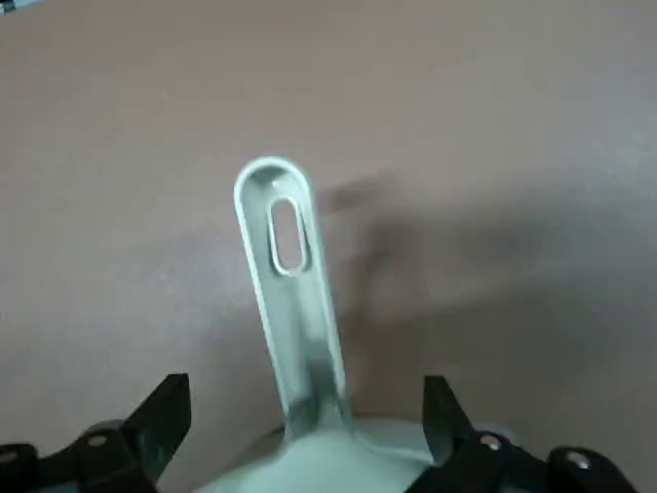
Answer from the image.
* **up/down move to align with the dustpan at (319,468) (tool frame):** down by 60 mm
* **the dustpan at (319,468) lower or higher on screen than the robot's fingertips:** lower
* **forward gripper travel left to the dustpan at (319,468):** 31 mm
